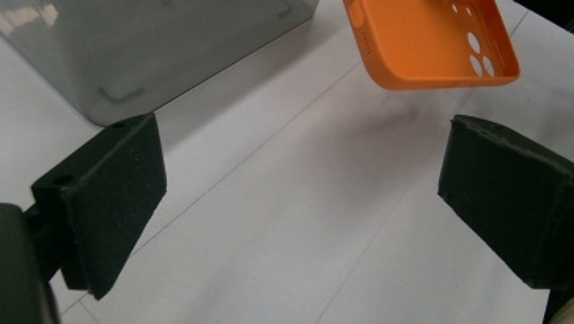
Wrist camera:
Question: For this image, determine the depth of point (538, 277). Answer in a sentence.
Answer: In this image, the depth of point (538, 277) is roughly 72 millimeters.

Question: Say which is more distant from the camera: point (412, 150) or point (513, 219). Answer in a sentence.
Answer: Of the pair point (412, 150) and point (513, 219), the one farther out is point (412, 150).

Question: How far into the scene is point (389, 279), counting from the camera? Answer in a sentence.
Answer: Point (389, 279) sits 200 millimeters from the camera.

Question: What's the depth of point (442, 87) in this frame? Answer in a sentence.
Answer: In this image, the depth of point (442, 87) is roughly 185 millimeters.

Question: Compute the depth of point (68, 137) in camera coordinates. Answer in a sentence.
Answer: From the lens, point (68, 137) is about 195 millimeters away.

